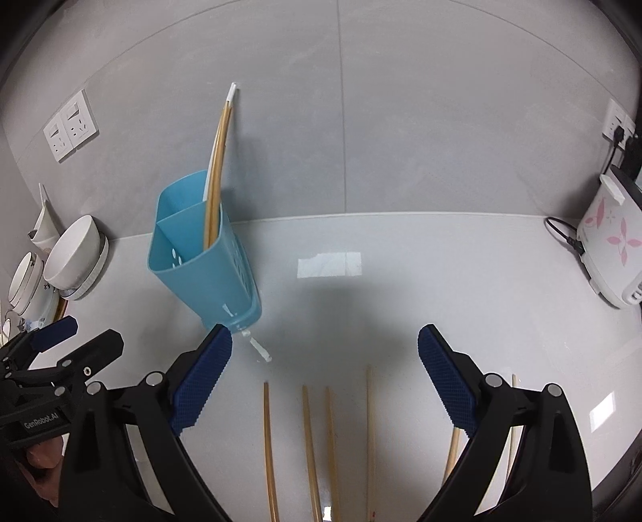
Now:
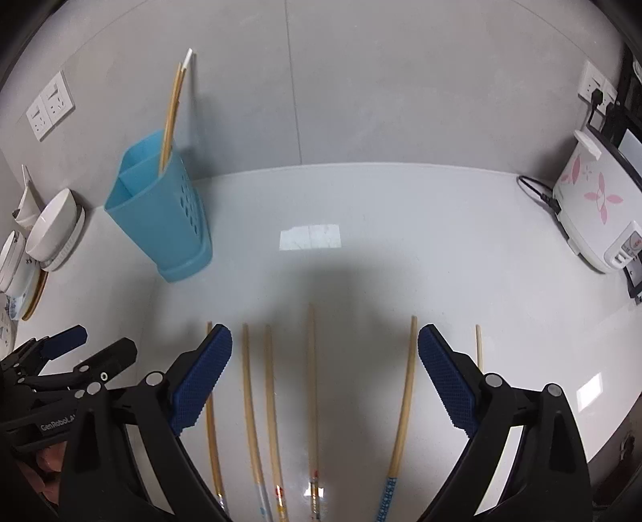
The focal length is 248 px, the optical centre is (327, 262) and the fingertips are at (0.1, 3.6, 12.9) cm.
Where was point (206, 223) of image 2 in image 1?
[251, 275]
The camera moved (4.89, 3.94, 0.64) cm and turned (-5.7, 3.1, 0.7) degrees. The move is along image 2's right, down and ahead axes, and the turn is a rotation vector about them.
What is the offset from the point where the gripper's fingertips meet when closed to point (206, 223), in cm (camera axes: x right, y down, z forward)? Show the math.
In image 1: (251, 275)
Lens distortion: too large to triangulate
Depth by eye ≈ 30.8 cm
Right of the camera ≈ -16.6 cm
Down from the camera ≈ -5.3 cm
Offset = (right, down, depth) − fingertips = (-16.6, -5.3, 30.8) − (0.1, 3.6, 12.9) = (-16.7, -8.9, 17.9) cm
Between the fingers? no
